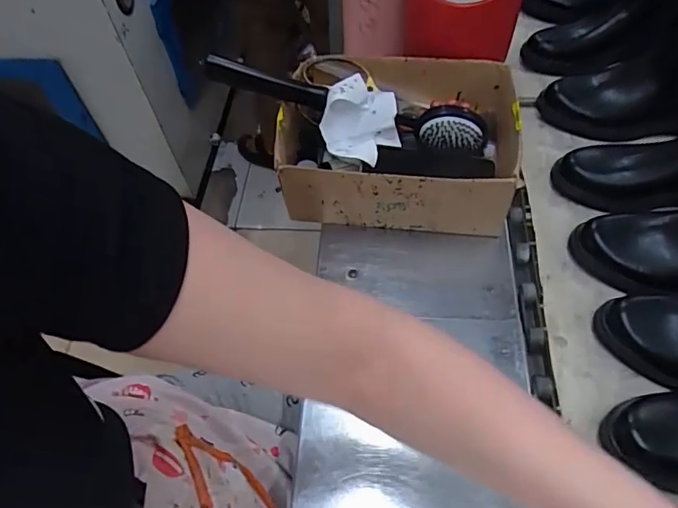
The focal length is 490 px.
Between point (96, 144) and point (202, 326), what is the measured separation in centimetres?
10.3

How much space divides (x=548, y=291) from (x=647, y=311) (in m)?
0.102

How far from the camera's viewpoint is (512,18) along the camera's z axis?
0.641m

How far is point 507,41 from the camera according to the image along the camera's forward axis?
0.681 m

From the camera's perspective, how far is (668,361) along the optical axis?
20.33 inches

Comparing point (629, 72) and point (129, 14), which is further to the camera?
point (129, 14)

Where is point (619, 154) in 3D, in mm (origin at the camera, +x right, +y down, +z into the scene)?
(352, -124, 624)

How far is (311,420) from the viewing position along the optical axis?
501 mm

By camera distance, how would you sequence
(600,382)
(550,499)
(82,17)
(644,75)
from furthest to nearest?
(82,17), (644,75), (600,382), (550,499)

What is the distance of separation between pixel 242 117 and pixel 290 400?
1.294m

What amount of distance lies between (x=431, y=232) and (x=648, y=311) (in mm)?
244

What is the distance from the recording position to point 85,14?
1.047m

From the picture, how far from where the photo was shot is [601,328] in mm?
550

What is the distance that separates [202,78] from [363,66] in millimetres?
832

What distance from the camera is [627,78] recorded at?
685 mm

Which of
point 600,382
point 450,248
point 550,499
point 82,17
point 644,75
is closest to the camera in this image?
point 550,499

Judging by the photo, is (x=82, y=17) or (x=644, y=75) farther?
(x=82, y=17)

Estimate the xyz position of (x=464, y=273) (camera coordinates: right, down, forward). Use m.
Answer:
(0.146, 0.022, 0.577)

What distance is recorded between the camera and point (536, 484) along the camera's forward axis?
28.2 centimetres

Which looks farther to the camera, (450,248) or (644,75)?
(644,75)

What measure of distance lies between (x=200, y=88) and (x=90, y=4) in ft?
1.192

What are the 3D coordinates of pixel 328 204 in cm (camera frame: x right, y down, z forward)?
(-1.3, -5.9, 58.6)

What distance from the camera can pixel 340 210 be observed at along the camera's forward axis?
0.596m
